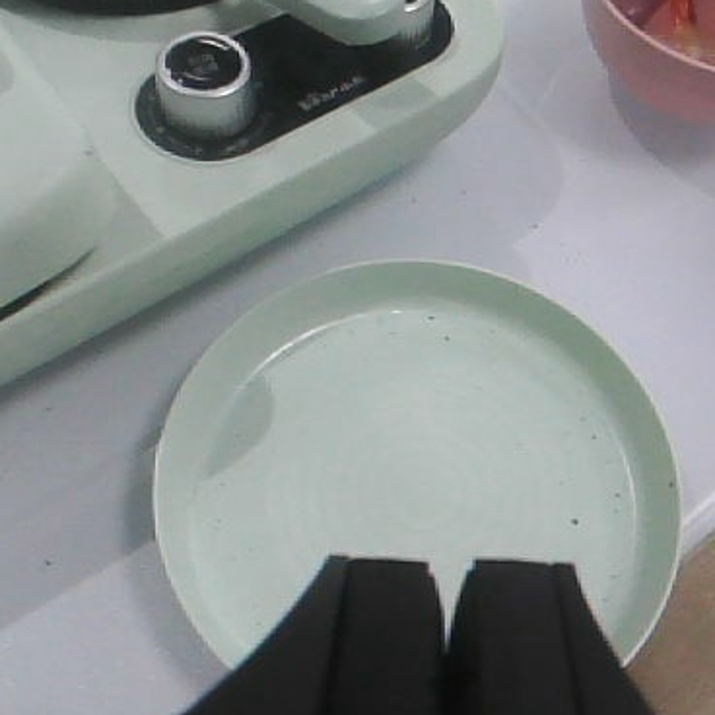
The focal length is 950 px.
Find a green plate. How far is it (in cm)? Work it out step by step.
Pixel: (408, 407)
Edges: (157, 465), (670, 458)
Size in pixels = √((670 − 157)² + (465 − 458)²) = 513 px
True size ≈ 18.4 cm
Depth = focal length × true size / size in pixels = 950 × 18.4 / 513 = 34.1 cm
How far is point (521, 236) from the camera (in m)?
0.421
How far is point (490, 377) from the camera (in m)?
0.378
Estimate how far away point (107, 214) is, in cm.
30.5
